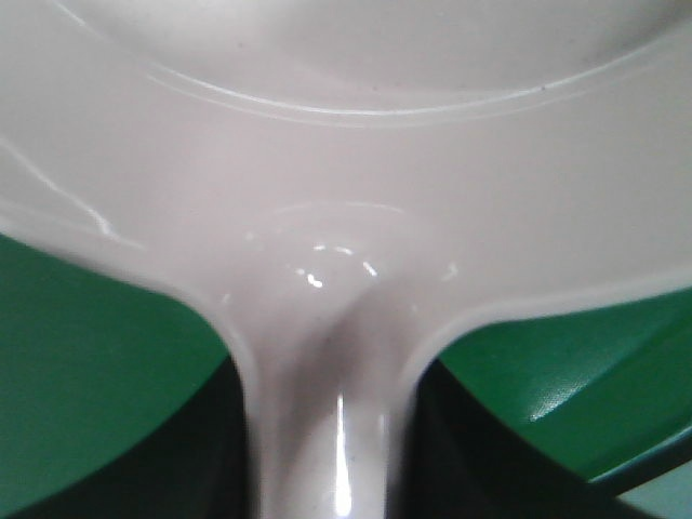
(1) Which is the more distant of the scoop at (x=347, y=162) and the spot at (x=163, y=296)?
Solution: spot at (x=163, y=296)
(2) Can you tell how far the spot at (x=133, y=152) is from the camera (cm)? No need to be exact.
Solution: 11
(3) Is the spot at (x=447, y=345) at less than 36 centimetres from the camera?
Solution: Yes.
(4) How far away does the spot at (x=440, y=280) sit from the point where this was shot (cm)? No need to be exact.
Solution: 11
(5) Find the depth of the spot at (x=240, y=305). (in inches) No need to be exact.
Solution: 4
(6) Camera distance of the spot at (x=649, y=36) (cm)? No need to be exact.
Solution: 10
